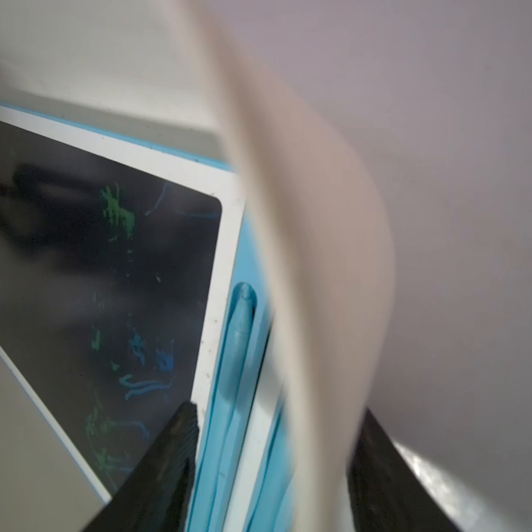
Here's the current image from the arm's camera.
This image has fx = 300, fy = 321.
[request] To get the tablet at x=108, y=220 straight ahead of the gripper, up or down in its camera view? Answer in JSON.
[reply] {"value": "up"}
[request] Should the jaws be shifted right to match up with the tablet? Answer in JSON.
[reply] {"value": false}
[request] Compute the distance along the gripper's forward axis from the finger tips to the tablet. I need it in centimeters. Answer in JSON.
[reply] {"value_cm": 5.7}
